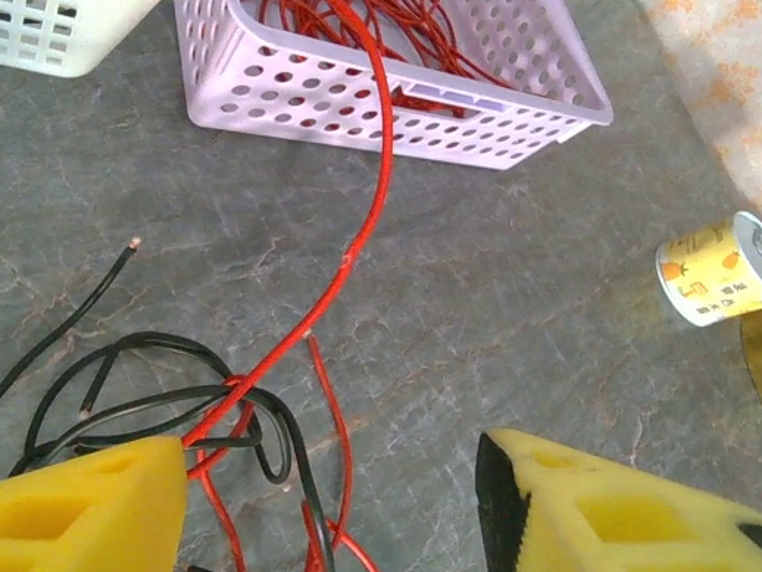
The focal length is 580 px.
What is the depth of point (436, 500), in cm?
27.4
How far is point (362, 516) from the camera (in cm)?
25.3
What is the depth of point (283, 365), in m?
0.265
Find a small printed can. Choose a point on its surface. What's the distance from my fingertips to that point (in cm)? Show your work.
Where the fingertips would meet: pixel (328, 462), depth ≈ 9.4 cm
Small printed can: pixel (725, 269), depth ≈ 42.3 cm
Ahead = object depth - fingertip depth = 42.3 - 9.4 = 32.9 cm
Right of the fingertips ≈ 29.7 cm
Down from the fingertips ≈ -1.9 cm
Distance = sqrt(ahead^2 + right^2 + down^2) = sqrt(32.9^2 + 29.7^2 + (-1.9)^2) = 44.4 cm
